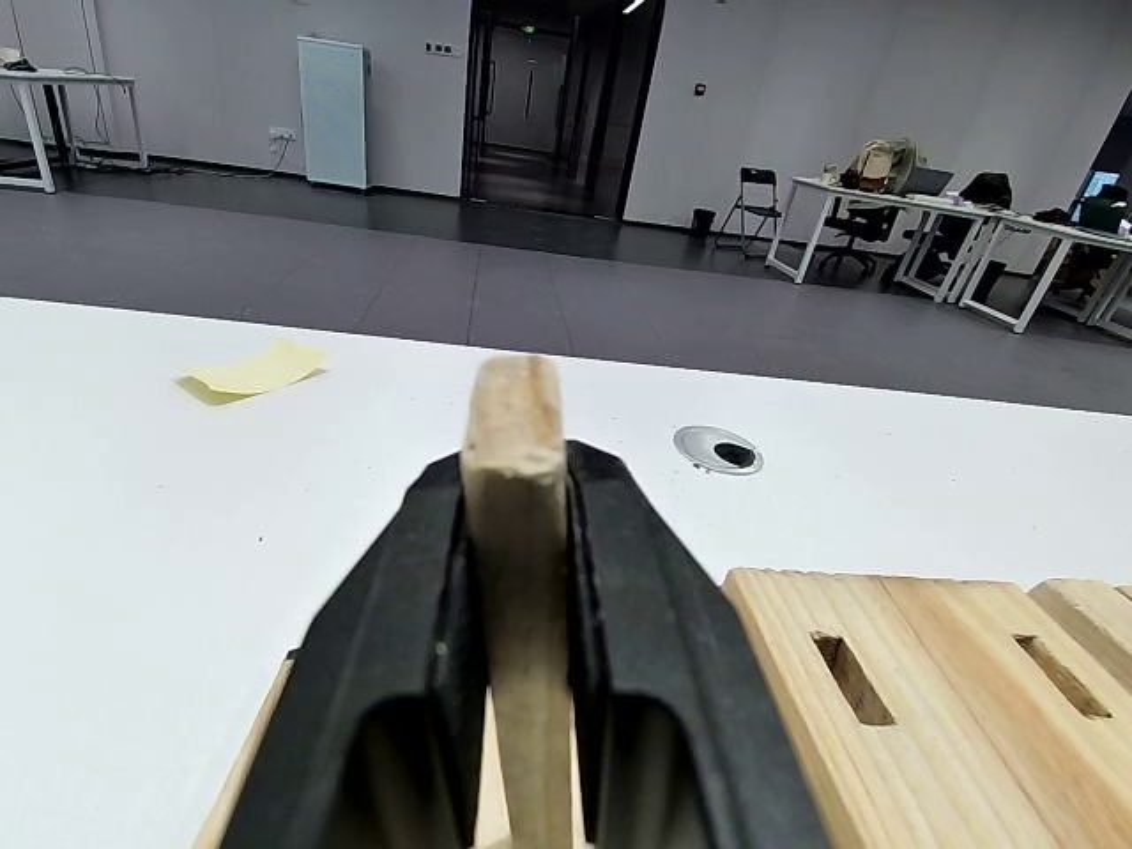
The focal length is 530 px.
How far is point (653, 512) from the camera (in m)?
0.070
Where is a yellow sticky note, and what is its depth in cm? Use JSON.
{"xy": [285, 363], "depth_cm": 38.7}
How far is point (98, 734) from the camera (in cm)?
16.4
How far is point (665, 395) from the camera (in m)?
0.437
